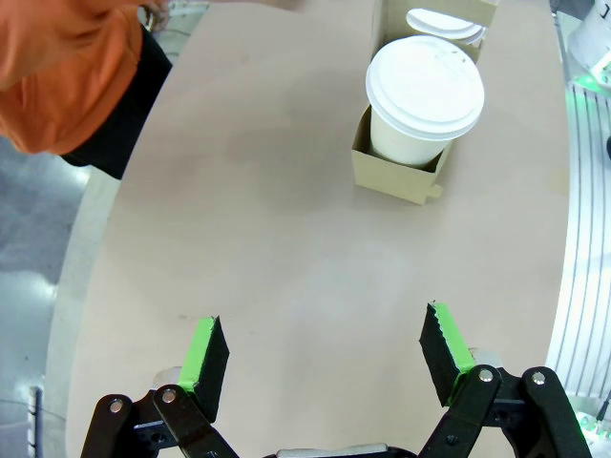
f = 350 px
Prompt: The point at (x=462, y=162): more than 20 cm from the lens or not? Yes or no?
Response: yes

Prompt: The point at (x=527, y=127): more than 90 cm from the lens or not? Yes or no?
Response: no

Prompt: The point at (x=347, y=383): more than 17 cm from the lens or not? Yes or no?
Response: yes

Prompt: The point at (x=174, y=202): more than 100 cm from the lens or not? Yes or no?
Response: no

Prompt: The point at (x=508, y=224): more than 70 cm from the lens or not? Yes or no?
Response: no

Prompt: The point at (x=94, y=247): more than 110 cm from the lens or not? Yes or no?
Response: yes

